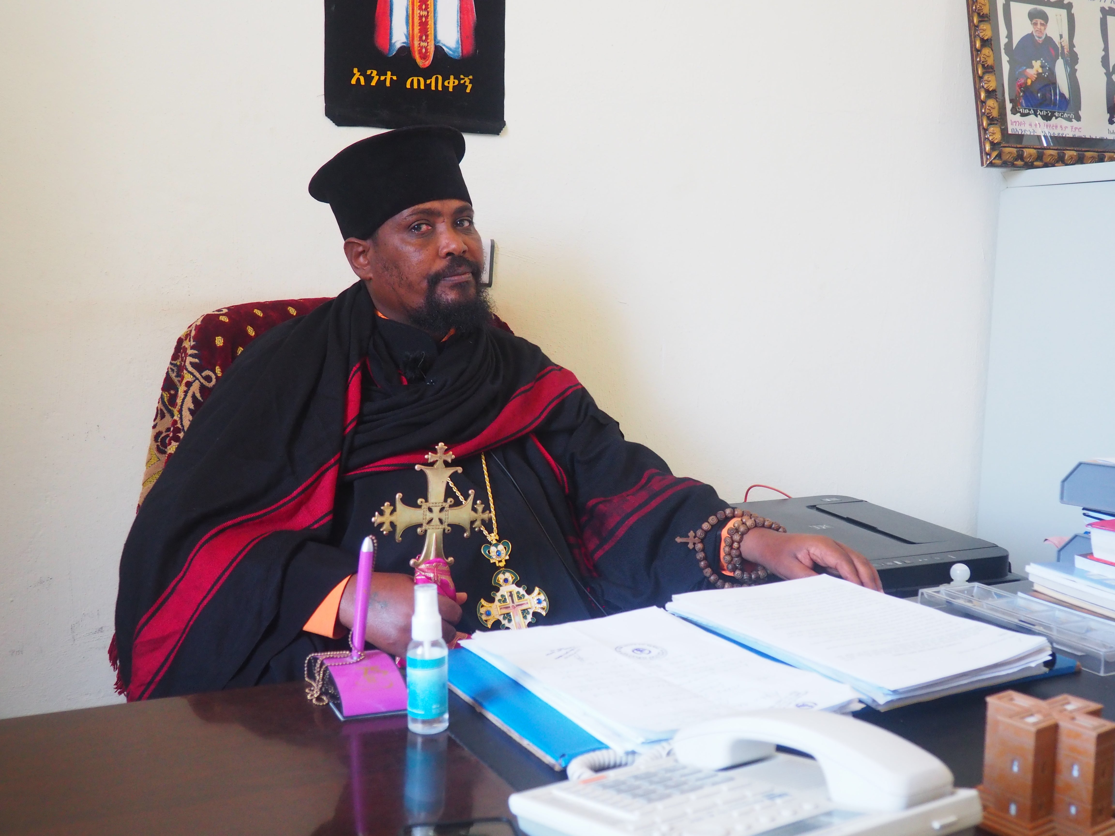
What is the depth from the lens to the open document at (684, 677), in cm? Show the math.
Opposite edges: (462, 643), (856, 705)
True span across the line of sight ≈ 39.3 cm
Span in pixels = sqrt((856 - 462)^2 + (705 - 643)^2) = 399 px
Focal length ≈ 910 px
Depth = focal length * true span / span in pixels = 910 * 39.3 / 399 = 89.6 cm
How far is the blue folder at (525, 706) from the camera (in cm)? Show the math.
Opposite edges: (450, 653), (589, 751)
True span across the line of sight ≈ 16.1 cm
Span in pixels = sqrt((589 - 450)^2 + (751 - 653)^2) = 170 px
Depth = focal length * true span / span in pixels = 910 * 16.1 / 170 = 86.2 cm
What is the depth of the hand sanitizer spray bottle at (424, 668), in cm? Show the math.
Opposite edges: (425, 583), (428, 734)
True span across the line of sight ≈ 14.1 cm
Span in pixels = sqrt((428 - 425)^2 + (734 - 583)^2) = 151 px
Depth = focal length * true span / span in pixels = 910 * 14.1 / 151 = 85.0 cm
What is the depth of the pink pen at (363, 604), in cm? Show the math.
Opposite edges: (369, 536), (355, 657)
True span across the line of sight ≈ 12.9 cm
Span in pixels = sqrt((369 - 355)^2 + (657 - 536)^2) = 122 px
Depth = focal length * true span / span in pixels = 910 * 12.9 / 122 = 96.2 cm
